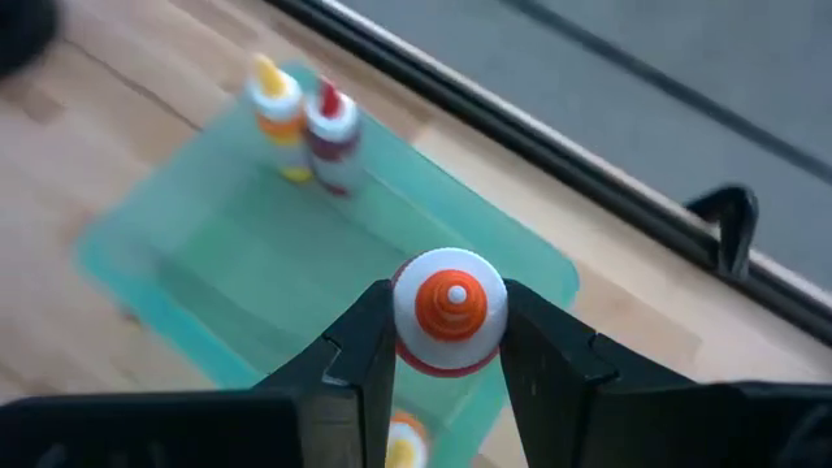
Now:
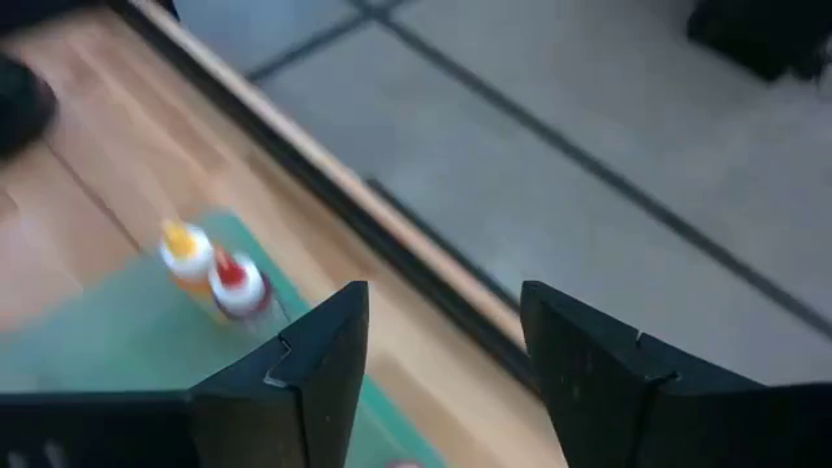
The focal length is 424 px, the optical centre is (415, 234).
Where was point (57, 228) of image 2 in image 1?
[108, 118]
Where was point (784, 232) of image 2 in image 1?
[771, 74]
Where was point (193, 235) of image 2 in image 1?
[278, 71]
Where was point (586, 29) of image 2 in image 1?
out of view
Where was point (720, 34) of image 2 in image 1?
out of view
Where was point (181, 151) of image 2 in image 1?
[204, 27]
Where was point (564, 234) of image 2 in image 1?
[558, 108]
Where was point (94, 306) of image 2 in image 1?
[172, 183]
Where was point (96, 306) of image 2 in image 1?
[174, 183]
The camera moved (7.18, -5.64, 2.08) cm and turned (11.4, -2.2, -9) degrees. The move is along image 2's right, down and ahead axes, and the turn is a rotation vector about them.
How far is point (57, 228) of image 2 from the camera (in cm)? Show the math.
Match in image 1: (108, 118)
Lens distortion: small
Without the rotation = (108, 118) rotated by (-11.4, 2.2, 9) degrees = (158, 165)
Shift in x = 158 - 57 = 101 px
Pixels from centre = 158 - 415 = -257 px
Depth = (focal length * move right - pixels from centre * move ahead) / shift = (424 * 7.18 - (-257) * 2.08) / 101 = (3044.32 - (-534.56)) / 101 = 3578.88 / 101 = 35.4 cm
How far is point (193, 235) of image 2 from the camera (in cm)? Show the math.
Match in image 1: (278, 71)
Lens distortion: small
Without the rotation = (278, 71) rotated by (-11.4, 2.2, 9) degrees = (322, 146)
Shift in x = 322 - 193 = 129 px
Pixels from centre = 322 - 415 = -93 px
Depth = (focal length * move right - pixels from centre * move ahead) / shift = (424 * 7.18 - (-93) * 2.08) / 129 = (3044.32 - (-193.44)) / 129 = 3237.76 / 129 = 25.1 cm
